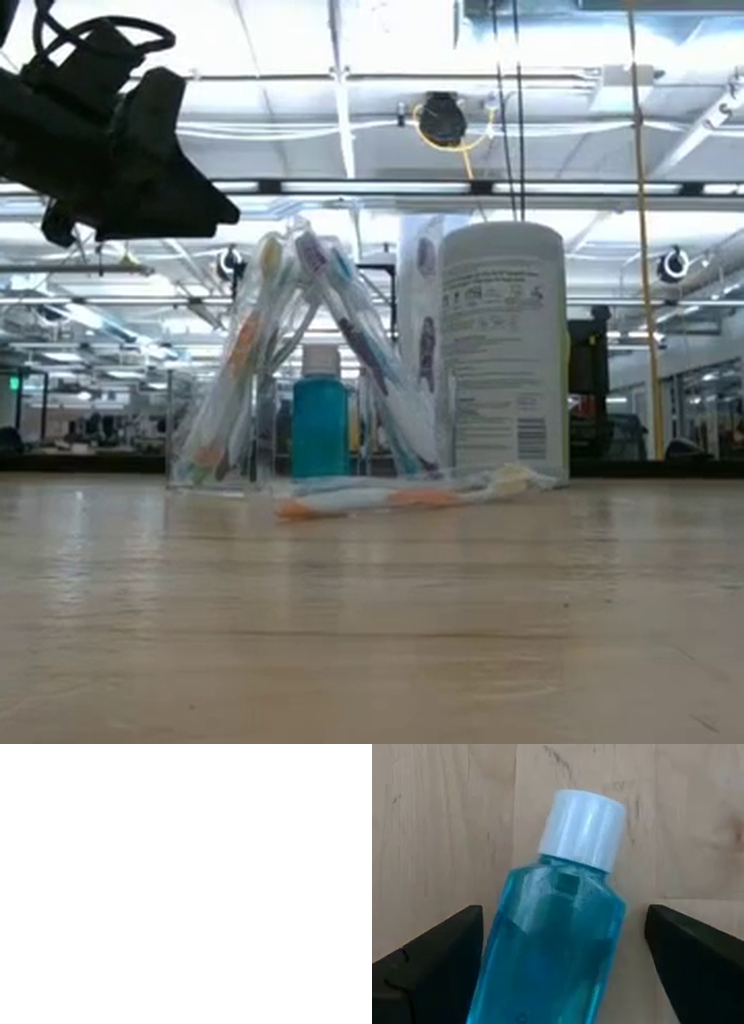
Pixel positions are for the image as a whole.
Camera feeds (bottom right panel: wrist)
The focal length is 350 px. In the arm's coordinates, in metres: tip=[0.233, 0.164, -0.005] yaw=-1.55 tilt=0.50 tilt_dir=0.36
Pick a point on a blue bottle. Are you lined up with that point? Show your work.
Blue bottle: pixel (546, 954)
Spot straight below the gripper: (565, 917)
Error right in the image: about -0.004 m
Error up in the image: about -0.008 m
Image right, in the arm's axes = (cos(yaw), sin(yaw)) = (cos(-1.55), sin(-1.55)) = (0.021, -1.000)
Image up, in the arm's axes = (-sin(yaw), cos(yaw)) = (1.000, 0.021)
Move = error right * image right + error up * image up = -0.004 * (0.021, -1.000) + (-0.008) * (1.000, 0.021) = (-0.008, 0.004) m
Goal = tip + move = (0.233, 0.164) + (-0.008, 0.004) = (0.225, 0.168) m
Distance to move = sqrt((-0.008)^2 + 0.004^2) = 0.009 m
Lined up (within 0.02 m)? 0.009 < 0.02, so yes
